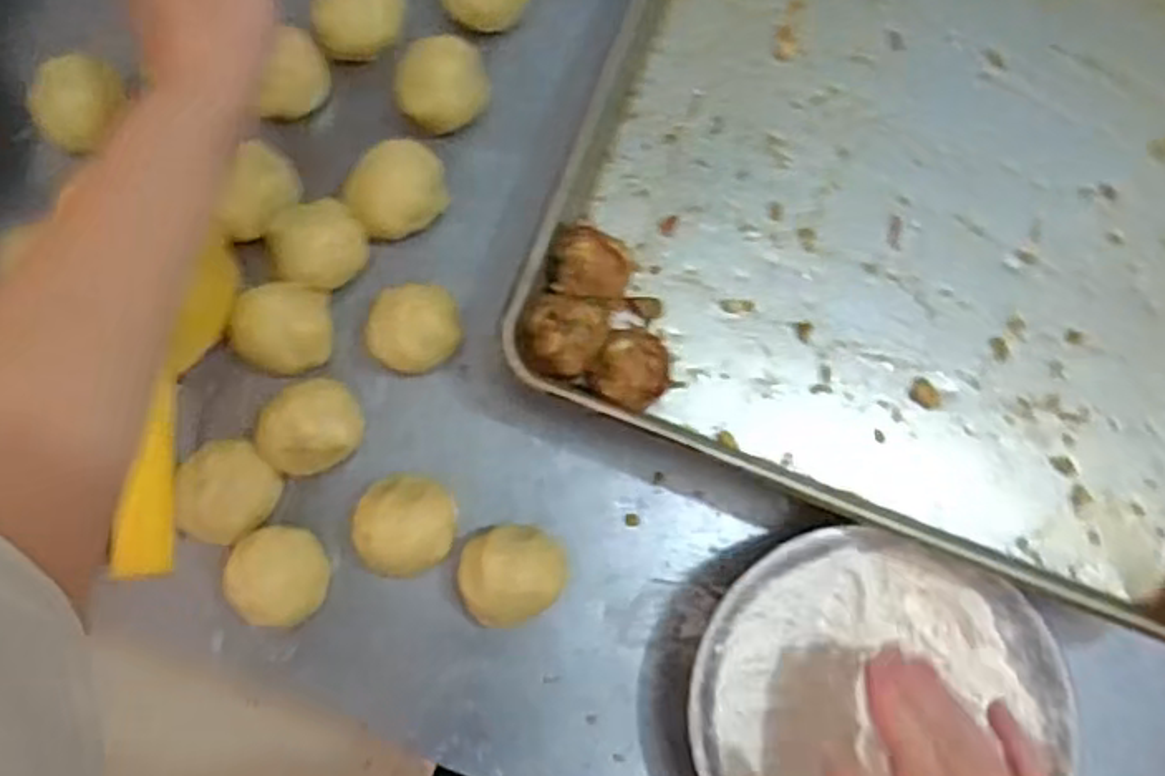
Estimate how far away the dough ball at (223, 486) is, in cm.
53.6
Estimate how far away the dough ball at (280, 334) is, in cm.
54.7
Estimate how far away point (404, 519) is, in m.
0.517
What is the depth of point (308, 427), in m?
0.523
